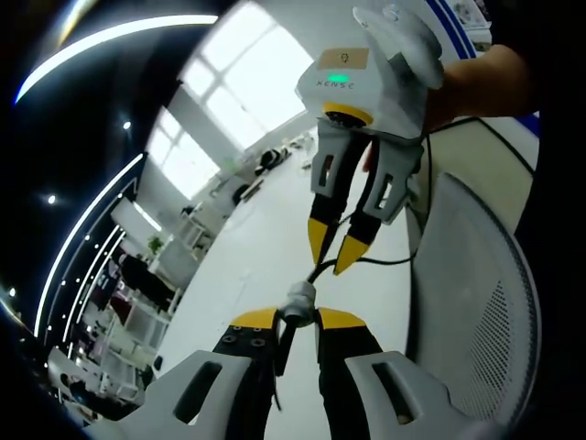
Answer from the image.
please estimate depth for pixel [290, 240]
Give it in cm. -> Maybe 70.5 cm.
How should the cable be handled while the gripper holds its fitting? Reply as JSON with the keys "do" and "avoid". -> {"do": "hold the fitting steady and guide the cable gently", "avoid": "yanking or sharply bending the cable"}
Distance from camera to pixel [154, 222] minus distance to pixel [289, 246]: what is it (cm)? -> The gap is 389.0 cm.
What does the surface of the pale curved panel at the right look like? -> It has a patch of many small dark holes or dots, like a mesh.
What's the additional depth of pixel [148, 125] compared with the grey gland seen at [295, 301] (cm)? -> About 255.5 cm.
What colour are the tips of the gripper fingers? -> Yellow
